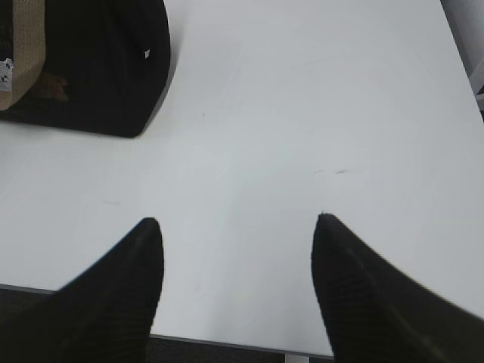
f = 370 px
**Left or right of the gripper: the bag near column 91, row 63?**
To line up with the bag near column 91, row 63, the gripper must shift left.

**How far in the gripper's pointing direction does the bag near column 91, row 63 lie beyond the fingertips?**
The along-axis distance from the fingertips to the bag near column 91, row 63 works out to 26.9 cm.

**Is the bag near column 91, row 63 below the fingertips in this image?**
No.

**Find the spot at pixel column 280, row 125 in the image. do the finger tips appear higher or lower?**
The finger tips are lower in the image.

